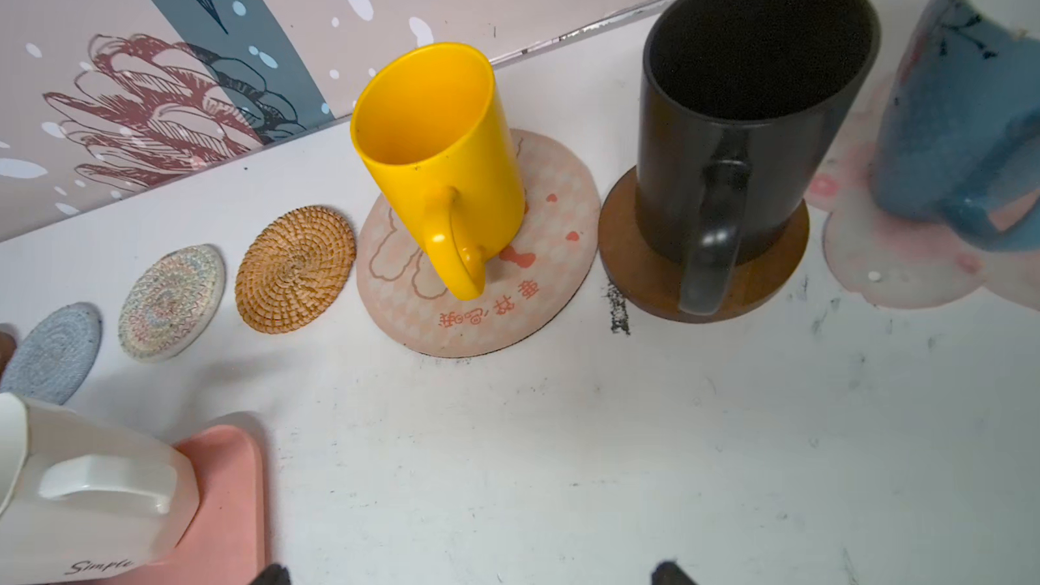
Depth-wise, of the white cup at [36, 495] and the light blue cup at [991, 115], the nearer is the light blue cup.
The straight-line distance between the dark brown disc coaster at [644, 272] and the big pink round cartoon coaster at [535, 276] is 65 millimeters.
